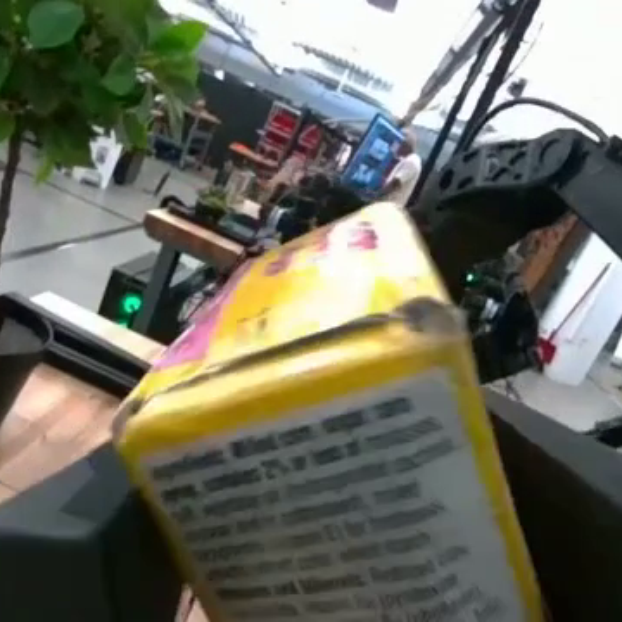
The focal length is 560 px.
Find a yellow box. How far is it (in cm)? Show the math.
Pixel: (304, 439)
Endpoints: (146, 498), (482, 405)
Size in the image = sqrt((482 - 146)^2 + (498 - 405)^2) = 349 px
Actual size: about 4.1 cm
Depth = focal length * actual size / size in the image = 560 * 4.1 / 349 = 6.6 cm
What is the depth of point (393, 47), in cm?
480.1
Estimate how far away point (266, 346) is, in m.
0.069
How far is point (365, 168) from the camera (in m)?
3.023
